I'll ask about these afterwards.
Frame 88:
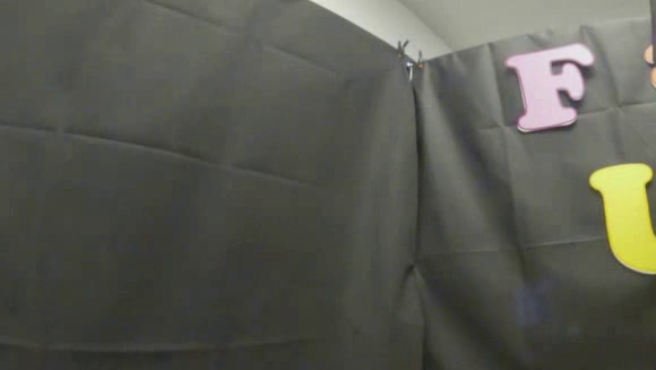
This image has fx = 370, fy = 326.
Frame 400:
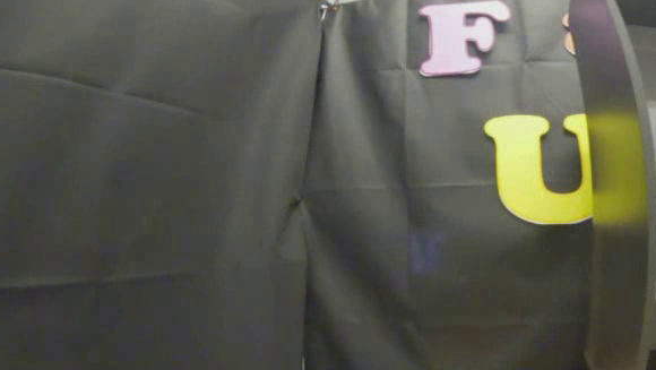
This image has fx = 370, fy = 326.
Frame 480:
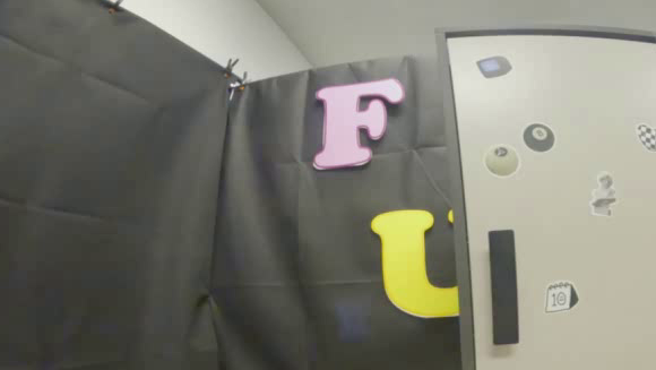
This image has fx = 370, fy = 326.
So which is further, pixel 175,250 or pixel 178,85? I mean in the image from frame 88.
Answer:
Pixel 178,85.
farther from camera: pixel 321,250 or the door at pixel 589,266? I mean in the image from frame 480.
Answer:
Pixel 321,250.
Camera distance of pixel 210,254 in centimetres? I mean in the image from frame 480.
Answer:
About 103.9 cm.
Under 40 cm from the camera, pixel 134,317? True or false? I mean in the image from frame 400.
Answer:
False.
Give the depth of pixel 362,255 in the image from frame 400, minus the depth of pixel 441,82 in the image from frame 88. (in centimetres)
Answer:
-22.9 cm.
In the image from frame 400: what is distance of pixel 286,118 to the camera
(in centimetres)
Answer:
About 99.6 cm.
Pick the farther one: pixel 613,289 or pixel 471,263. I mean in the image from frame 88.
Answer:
Pixel 471,263.
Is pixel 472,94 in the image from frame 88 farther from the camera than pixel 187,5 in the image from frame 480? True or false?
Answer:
False.
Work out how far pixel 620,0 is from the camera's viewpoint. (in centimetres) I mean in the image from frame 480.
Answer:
About 143.3 cm.
